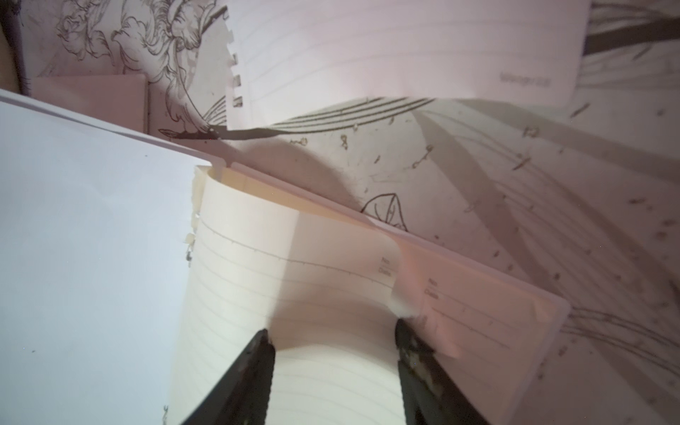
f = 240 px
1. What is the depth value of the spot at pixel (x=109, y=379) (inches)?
7
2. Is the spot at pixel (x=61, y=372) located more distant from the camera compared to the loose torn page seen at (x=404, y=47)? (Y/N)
Y
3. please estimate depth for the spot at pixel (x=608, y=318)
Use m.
0.07
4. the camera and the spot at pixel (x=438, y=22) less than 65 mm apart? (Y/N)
N
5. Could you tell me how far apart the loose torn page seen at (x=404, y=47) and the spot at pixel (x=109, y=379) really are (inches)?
11
